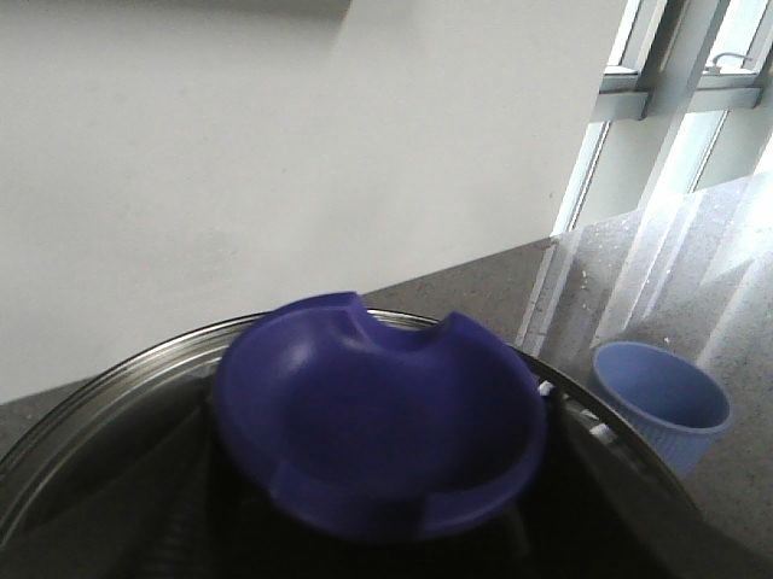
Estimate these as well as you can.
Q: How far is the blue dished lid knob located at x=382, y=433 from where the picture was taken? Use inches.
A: Roughly 4.4 in.
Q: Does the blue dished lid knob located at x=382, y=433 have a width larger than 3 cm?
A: yes
